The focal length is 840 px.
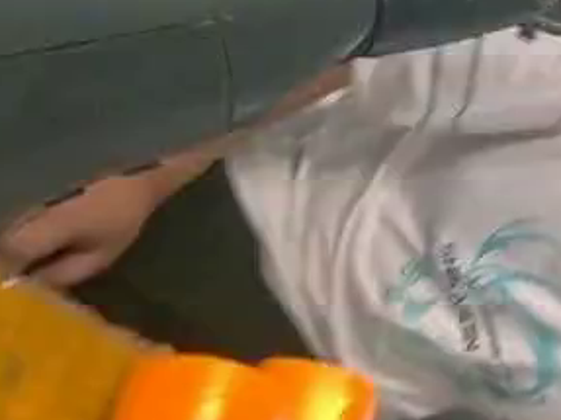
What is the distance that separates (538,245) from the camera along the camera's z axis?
23.24 inches

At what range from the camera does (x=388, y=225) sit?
647 mm

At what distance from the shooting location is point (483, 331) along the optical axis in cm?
62.0

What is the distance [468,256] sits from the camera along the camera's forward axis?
24.33 inches

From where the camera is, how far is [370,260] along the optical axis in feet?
2.140
